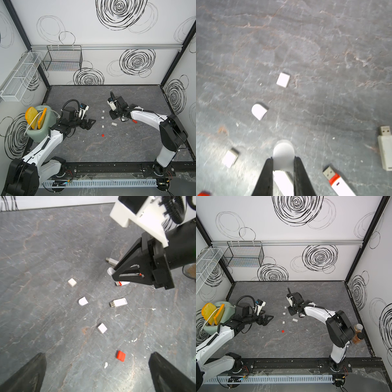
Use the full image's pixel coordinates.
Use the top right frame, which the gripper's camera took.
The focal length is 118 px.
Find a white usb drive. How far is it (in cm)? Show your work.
Position in the image: (283, 152)
Endpoints: (272, 155), (294, 157)
Apparent size = √((294 − 272)² + (157 − 155)²) = 22 px
True size ≈ 1.7 cm
Depth = focal length × true size ÷ apparent size = 118 × 1.7 ÷ 22 = 9.1 cm
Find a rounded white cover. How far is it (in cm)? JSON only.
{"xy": [259, 111], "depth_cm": 18.3}
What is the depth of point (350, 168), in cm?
16.7
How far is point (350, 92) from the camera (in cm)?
18.1
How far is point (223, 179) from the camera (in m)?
0.181
